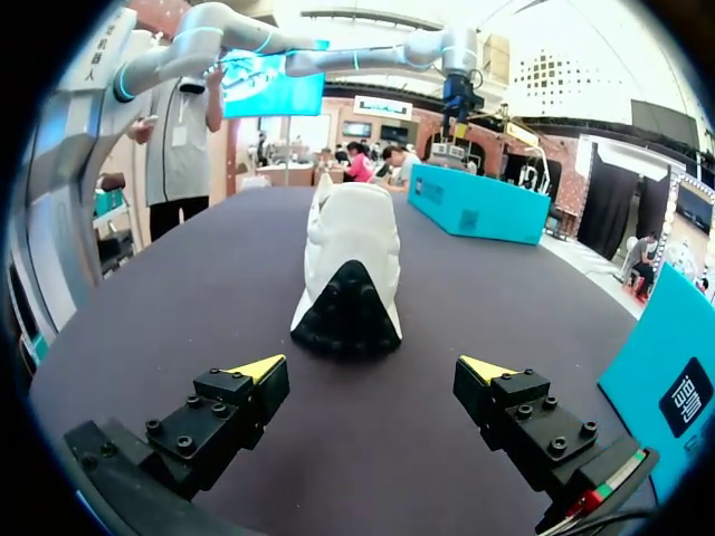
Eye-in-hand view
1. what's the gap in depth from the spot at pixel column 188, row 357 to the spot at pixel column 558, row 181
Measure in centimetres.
416.7
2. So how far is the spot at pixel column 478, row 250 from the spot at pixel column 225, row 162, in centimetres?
474.0
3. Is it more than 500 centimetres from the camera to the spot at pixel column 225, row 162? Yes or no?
no
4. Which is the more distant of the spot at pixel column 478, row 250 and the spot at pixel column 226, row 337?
spot at pixel column 478, row 250
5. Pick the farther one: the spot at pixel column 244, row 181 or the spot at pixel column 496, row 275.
spot at pixel column 244, row 181
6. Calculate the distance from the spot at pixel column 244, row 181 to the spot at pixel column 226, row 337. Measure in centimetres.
234.5
